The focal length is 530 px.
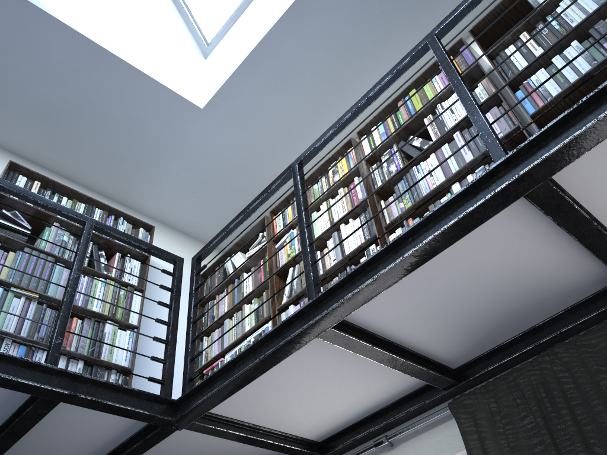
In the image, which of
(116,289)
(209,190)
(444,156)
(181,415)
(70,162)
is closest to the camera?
(181,415)

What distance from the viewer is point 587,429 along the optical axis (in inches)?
72.3

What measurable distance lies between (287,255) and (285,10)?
1.54 metres

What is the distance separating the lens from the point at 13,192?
244 centimetres

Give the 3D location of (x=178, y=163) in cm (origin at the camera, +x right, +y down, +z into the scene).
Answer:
(-94, -32, 394)

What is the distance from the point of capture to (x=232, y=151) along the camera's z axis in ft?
12.9

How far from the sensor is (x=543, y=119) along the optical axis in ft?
7.87

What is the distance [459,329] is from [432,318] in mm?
162

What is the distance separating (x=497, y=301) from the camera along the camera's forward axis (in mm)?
2007

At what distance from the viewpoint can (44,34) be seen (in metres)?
3.17

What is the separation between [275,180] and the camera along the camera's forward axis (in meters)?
2.58

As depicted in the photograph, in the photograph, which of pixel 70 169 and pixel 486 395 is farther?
pixel 70 169

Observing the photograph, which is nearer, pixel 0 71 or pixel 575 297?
pixel 575 297

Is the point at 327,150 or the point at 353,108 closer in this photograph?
the point at 353,108

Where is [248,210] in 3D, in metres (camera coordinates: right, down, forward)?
(-0.28, 0.02, 2.67)

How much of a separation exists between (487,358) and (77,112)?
296 centimetres

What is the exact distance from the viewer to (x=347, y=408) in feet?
8.28

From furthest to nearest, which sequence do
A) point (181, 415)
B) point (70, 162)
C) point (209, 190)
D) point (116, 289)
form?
point (209, 190), point (70, 162), point (116, 289), point (181, 415)

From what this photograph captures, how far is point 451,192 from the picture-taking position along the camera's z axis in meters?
2.59

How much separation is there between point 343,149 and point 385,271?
191 cm

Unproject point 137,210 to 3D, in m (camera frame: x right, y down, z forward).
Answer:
(-1.34, 0.03, 4.23)

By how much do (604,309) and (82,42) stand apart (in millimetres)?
3118

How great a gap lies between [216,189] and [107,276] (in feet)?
3.83
